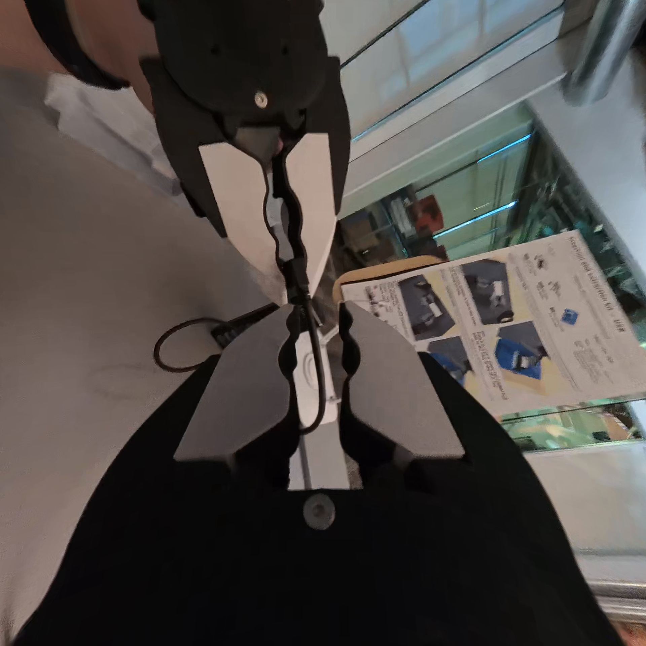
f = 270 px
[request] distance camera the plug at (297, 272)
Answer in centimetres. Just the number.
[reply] 14.9
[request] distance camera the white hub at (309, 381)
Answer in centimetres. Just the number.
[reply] 58.5
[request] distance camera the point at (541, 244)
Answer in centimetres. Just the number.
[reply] 49.3
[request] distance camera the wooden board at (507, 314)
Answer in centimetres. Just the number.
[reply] 47.4
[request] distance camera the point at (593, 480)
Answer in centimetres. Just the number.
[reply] 287.6
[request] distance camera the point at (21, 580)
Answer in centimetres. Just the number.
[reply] 18.5
